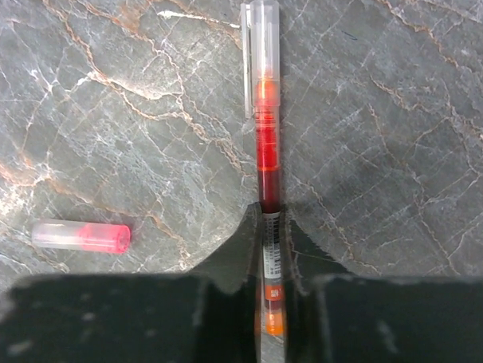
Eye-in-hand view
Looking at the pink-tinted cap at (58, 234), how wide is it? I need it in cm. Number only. 1.2
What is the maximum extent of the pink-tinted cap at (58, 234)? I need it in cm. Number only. 4.5
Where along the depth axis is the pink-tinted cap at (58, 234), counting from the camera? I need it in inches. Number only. 6.0
